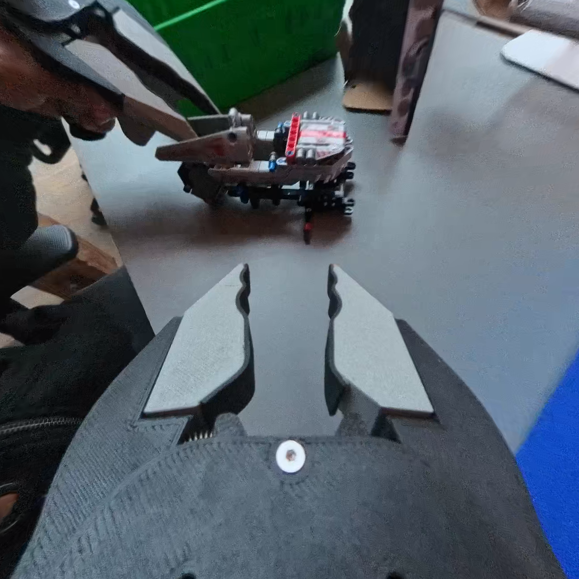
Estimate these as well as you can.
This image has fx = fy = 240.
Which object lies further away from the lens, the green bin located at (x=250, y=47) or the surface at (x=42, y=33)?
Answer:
I'd go with the green bin located at (x=250, y=47).
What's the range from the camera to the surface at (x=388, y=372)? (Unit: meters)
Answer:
Its depth is about 0.072 meters.
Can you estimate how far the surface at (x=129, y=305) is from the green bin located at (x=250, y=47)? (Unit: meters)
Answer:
It's about 0.377 meters.
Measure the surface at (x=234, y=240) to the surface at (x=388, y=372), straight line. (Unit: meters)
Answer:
Somewhere around 0.217 meters.
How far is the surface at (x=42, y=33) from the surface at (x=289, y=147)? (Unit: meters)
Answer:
roughly 0.177 meters
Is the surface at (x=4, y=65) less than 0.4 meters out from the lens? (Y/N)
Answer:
Y.
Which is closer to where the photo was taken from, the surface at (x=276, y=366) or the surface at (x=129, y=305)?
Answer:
Going with the surface at (x=276, y=366).
